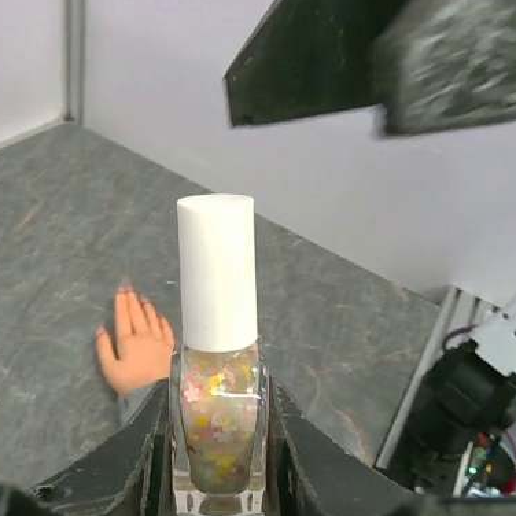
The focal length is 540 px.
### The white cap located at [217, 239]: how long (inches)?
1.2 in

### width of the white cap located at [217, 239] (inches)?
0.6 in

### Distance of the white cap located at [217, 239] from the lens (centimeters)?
10.2 cm

